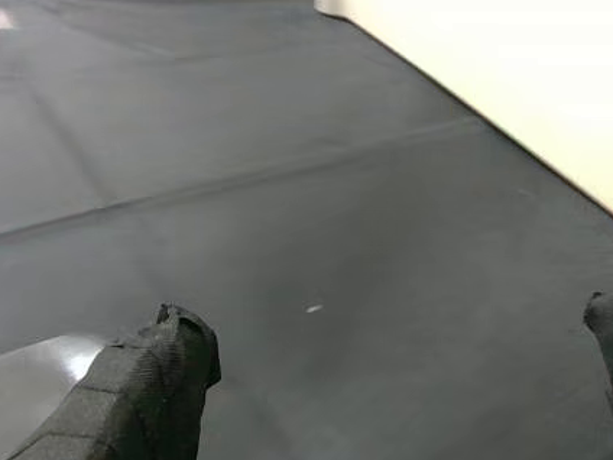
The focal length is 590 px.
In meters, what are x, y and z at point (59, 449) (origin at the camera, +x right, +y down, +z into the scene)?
(-0.027, 0.024, 0.066)

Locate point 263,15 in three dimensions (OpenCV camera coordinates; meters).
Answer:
(-0.041, -0.209, 0.598)

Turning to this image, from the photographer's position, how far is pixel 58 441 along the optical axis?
6.7 centimetres

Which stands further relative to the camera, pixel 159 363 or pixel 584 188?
pixel 584 188

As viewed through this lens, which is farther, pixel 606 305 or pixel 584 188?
pixel 584 188

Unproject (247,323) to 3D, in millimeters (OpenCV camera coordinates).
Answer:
(-20, 33, 207)

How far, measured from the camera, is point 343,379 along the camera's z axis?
183 millimetres

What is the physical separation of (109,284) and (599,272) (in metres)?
0.192

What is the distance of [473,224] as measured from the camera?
0.262m

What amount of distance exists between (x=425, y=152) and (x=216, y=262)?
14.6 centimetres

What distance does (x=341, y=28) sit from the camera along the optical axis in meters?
0.559

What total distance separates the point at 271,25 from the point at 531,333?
441 millimetres

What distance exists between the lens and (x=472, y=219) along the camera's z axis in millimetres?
266

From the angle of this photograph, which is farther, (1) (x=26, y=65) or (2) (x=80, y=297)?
(1) (x=26, y=65)

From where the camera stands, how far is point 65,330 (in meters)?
0.205

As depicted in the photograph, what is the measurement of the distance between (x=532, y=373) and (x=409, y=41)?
33.1 centimetres

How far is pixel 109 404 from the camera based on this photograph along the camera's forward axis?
73 millimetres

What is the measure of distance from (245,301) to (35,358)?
6.9 cm

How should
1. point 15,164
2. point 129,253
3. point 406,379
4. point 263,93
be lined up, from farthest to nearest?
point 263,93 → point 15,164 → point 129,253 → point 406,379

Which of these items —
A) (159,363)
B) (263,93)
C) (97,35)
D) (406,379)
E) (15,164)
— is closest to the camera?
(159,363)

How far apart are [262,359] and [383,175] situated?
0.470 feet

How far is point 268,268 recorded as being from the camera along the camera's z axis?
235 millimetres

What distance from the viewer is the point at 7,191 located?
29.0 cm
